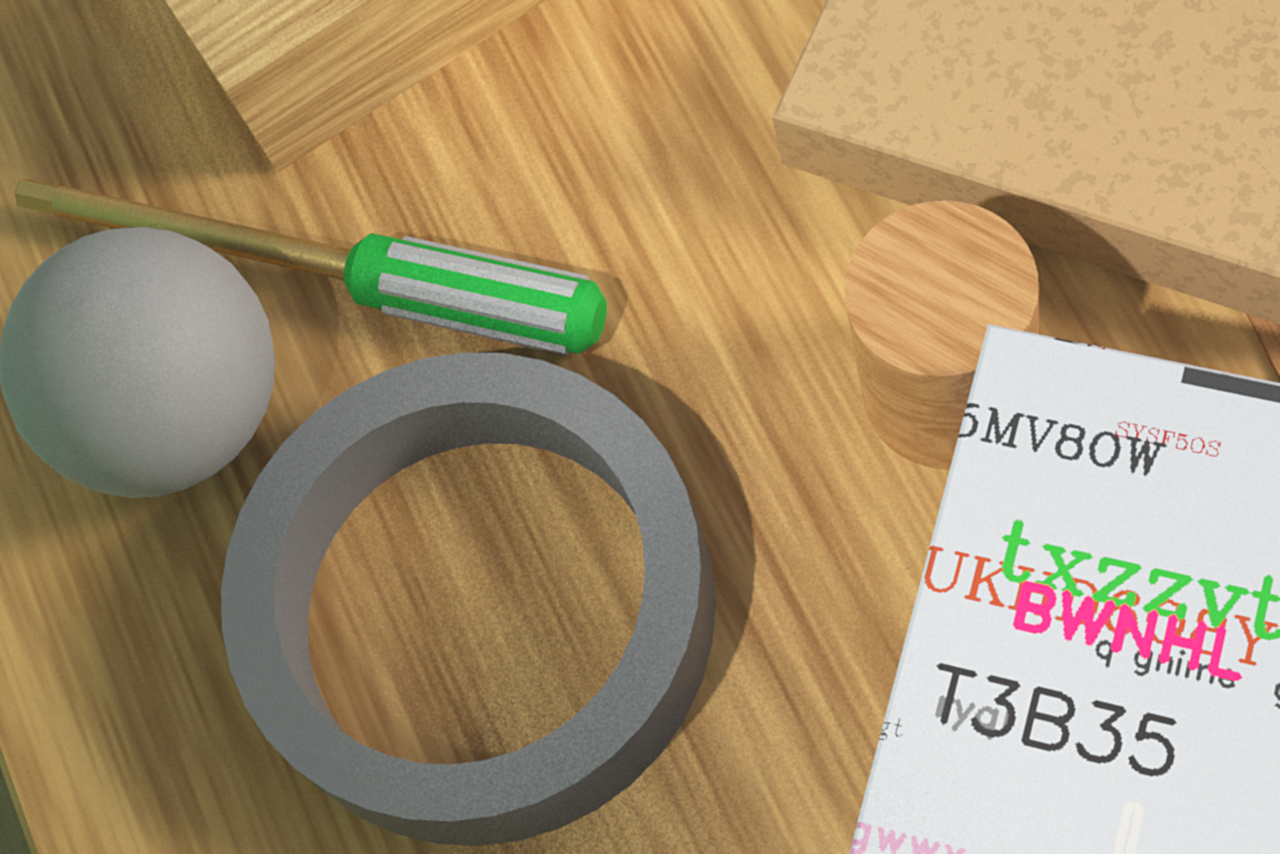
the ball @ <136, 362> distance from viewpoint: 46.9 cm
line length the cylinder @ <932, 318> to the screwdriver @ <381, 272>: 12.8 cm
depth reading for the point at <445, 194>: 53.3 cm
